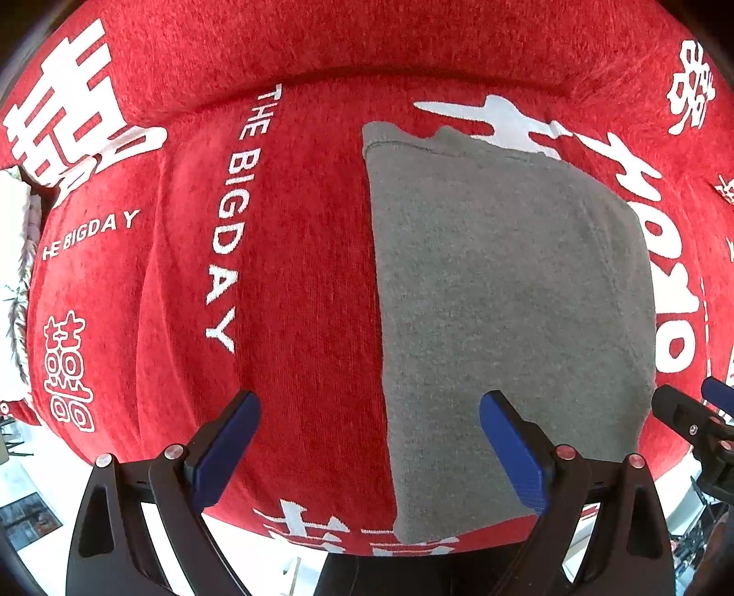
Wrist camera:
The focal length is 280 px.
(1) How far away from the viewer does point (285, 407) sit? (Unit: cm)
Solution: Point (285, 407) sits about 19.7 centimeters away.
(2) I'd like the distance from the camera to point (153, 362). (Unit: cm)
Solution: Somewhere near 21.9 centimeters.
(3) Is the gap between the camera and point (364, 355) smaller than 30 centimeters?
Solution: yes
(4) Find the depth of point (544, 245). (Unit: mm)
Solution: That's 152 millimeters.
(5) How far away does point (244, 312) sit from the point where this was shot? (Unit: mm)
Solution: The camera is 205 millimeters from point (244, 312).
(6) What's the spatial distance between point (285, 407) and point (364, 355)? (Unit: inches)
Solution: About 2.8 inches, straight-line.
